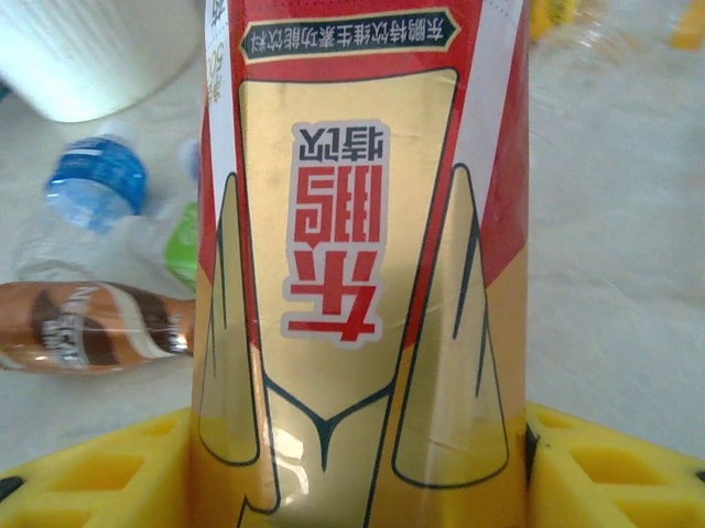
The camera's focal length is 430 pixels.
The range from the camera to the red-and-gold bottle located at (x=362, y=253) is 0.06 meters.
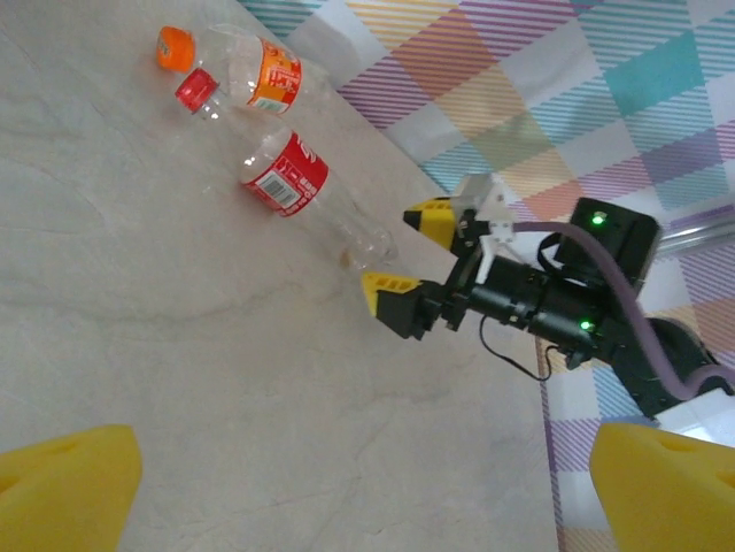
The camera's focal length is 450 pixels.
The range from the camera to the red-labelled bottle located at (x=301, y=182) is 0.37 meters.
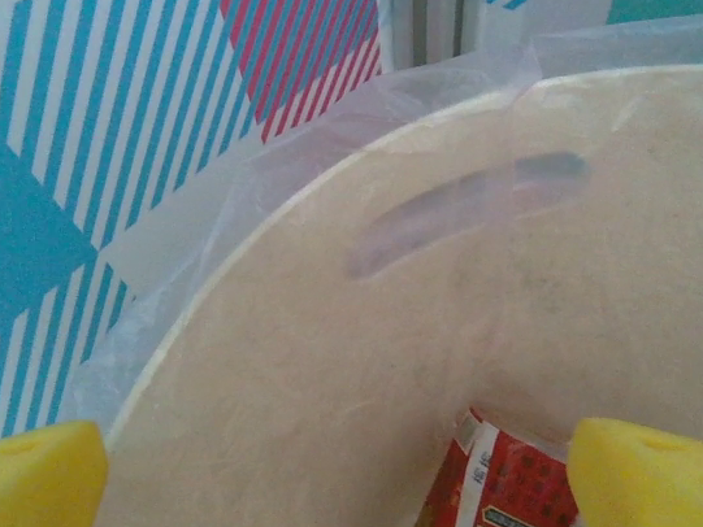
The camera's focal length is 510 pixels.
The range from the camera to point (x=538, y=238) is 0.19 meters.
